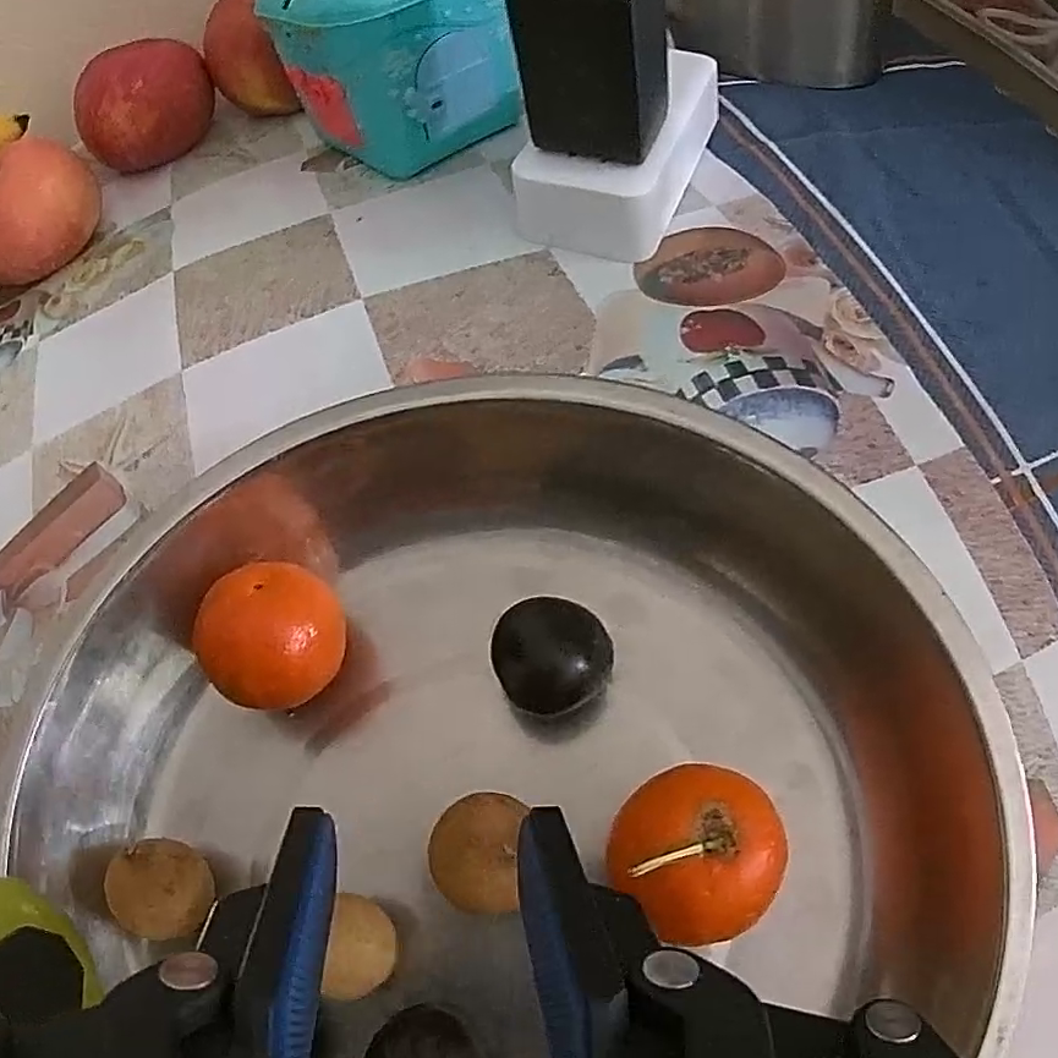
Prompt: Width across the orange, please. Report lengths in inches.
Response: 1.4 in

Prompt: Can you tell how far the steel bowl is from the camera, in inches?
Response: 4.9 in

